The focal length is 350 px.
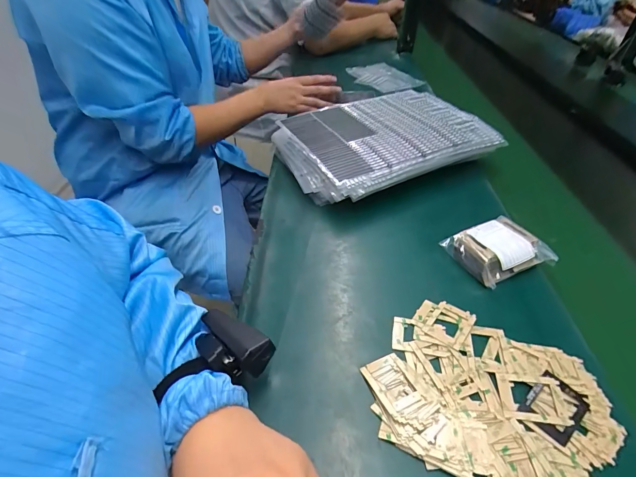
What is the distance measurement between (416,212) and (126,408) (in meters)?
0.424

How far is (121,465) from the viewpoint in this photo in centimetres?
18.3

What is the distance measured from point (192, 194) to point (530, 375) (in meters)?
0.682

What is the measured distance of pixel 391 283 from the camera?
0.408 m

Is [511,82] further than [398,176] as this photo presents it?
Yes

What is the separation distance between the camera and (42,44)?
566mm

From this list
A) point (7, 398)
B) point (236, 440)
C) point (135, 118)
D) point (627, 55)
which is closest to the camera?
point (7, 398)

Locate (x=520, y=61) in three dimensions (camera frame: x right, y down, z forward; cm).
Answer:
(84.2, -73.3, 146.0)

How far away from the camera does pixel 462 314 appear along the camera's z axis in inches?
14.80

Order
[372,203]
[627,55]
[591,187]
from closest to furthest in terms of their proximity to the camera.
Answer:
[372,203] → [627,55] → [591,187]

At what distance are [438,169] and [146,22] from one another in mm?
559

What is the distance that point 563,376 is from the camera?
32.1 centimetres

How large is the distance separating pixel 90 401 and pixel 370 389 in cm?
22.0

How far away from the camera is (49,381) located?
0.170 metres

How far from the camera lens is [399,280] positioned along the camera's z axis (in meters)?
0.411

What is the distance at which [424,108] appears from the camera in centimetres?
61.9

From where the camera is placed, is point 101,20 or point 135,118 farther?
point 135,118

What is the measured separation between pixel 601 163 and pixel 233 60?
47.44 inches

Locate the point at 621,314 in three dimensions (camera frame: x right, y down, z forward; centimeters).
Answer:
(113.6, 28.4, 131.6)

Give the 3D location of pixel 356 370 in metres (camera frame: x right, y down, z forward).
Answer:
(0.036, 0.125, 0.332)

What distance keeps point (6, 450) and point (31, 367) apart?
34 millimetres

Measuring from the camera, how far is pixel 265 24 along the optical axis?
127.1cm

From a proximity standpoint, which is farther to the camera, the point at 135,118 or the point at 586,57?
the point at 586,57
